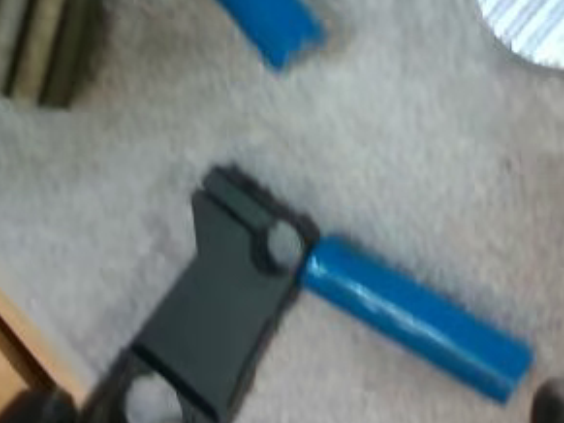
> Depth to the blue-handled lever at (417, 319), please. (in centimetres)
32.1
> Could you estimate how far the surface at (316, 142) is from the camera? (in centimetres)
34.3
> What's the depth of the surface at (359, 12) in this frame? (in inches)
13.3
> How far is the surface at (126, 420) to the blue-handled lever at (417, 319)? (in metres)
0.096
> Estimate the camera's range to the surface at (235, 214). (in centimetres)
33.7
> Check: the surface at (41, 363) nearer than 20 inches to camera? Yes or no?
Yes
